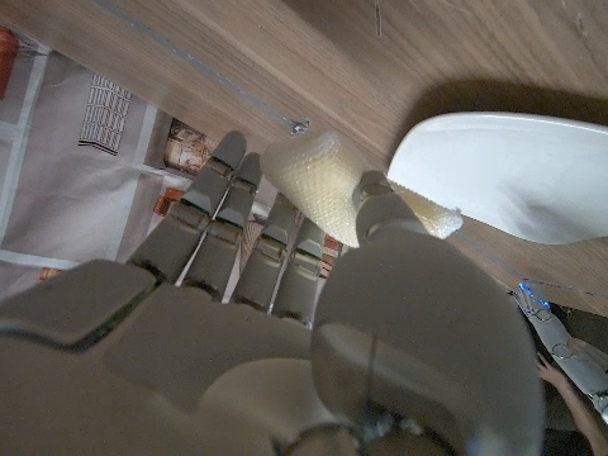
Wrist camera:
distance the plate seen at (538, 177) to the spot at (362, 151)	0.17 meters.
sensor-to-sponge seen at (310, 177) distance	0.13 meters.
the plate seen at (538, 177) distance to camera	0.25 meters.
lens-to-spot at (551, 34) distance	0.16 meters.
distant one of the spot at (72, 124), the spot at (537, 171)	The spot at (72, 124).
